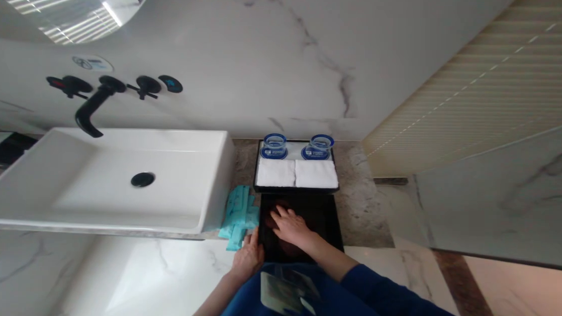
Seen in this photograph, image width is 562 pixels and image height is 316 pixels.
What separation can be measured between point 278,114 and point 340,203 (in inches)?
18.03

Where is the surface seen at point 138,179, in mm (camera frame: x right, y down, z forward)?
(-517, 102, 525)

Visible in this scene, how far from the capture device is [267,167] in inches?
18.44

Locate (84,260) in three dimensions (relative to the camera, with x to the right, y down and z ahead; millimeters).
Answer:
(-1531, 1063, 1024)

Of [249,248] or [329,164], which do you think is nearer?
[249,248]

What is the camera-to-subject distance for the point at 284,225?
0.405 m

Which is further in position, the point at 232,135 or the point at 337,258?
the point at 232,135

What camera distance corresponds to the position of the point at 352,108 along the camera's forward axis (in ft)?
1.798

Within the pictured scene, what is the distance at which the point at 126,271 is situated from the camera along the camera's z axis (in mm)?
1013

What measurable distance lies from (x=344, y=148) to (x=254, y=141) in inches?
15.00

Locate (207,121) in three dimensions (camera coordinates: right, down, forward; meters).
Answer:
(-0.266, -0.172, 0.567)

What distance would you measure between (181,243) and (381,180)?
5.778ft

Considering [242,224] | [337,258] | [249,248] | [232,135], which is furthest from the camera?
[232,135]

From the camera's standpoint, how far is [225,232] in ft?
1.490

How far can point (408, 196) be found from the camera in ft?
4.973

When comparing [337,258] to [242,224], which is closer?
[337,258]

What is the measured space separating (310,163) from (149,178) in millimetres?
565

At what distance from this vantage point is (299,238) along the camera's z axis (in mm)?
364

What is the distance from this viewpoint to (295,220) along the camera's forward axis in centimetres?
41.9

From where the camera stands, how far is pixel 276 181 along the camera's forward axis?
1.484 ft

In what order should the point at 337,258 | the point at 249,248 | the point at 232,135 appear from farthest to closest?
the point at 232,135 → the point at 249,248 → the point at 337,258

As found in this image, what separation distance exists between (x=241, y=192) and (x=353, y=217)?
0.384 meters

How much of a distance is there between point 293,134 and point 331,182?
12.64 inches
